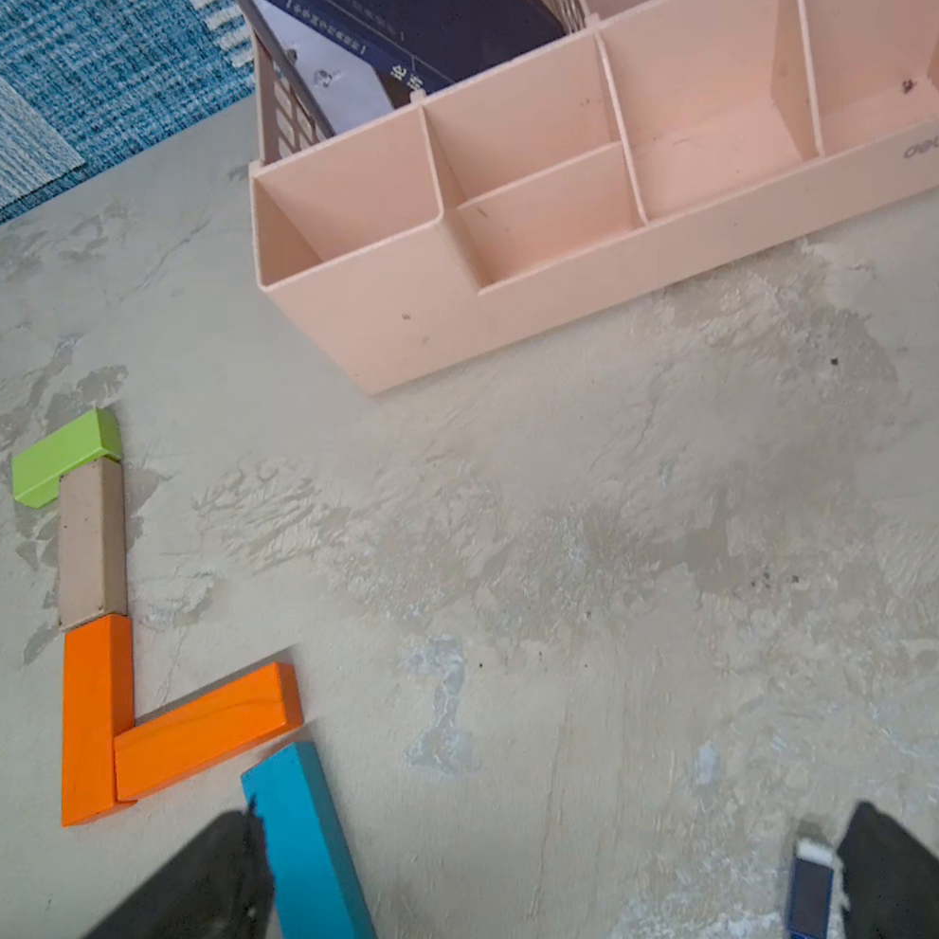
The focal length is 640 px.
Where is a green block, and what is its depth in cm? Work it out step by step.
Location: (83, 438)
Endpoints: (13, 489), (117, 428)
Size in the image = sqrt((117 - 13)^2 + (489 - 428)^2) = 121 px
Physical size: about 6.8 cm
Depth = focal length * physical size / size in the image = 640 * 6.8 / 121 = 36.0 cm
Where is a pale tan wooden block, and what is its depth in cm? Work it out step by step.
Location: (90, 540)
Endpoints: (87, 464), (93, 618)
Size in the image = sqrt((93 - 87)^2 + (618 - 464)^2) = 154 px
Physical size: about 8.8 cm
Depth = focal length * physical size / size in the image = 640 * 8.8 / 154 = 36.6 cm
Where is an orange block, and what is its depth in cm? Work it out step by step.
Location: (248, 710)
Endpoints: (116, 771), (297, 689)
Size in the image = sqrt((297 - 116)^2 + (771 - 689)^2) = 199 px
Physical size: about 9.5 cm
Depth = focal length * physical size / size in the image = 640 * 9.5 / 199 = 30.6 cm
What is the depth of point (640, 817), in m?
0.255
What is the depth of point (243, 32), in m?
0.479
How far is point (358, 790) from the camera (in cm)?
28.5
